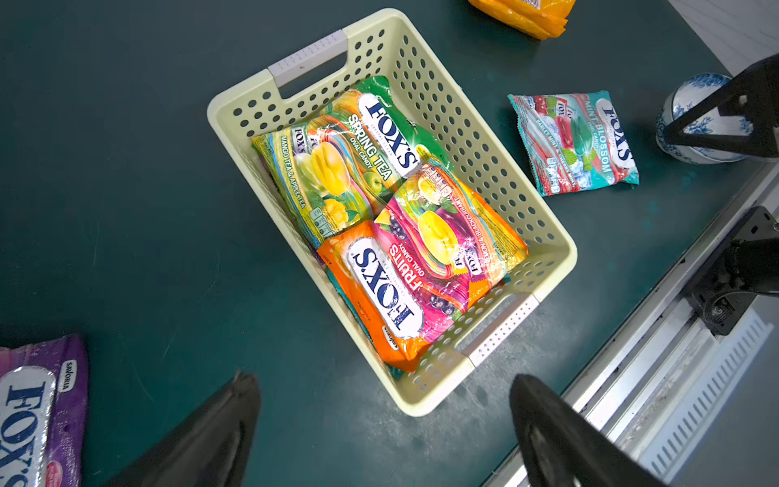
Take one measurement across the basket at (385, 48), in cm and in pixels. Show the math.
Actual size ≈ 29.6 cm
Opposite edges: (301, 49), (498, 344)
Size in pixels = √((498 − 301)² + (344 − 49)²) = 355 px
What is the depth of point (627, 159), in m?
0.350
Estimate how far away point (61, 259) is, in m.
0.257
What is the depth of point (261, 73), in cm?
23.8
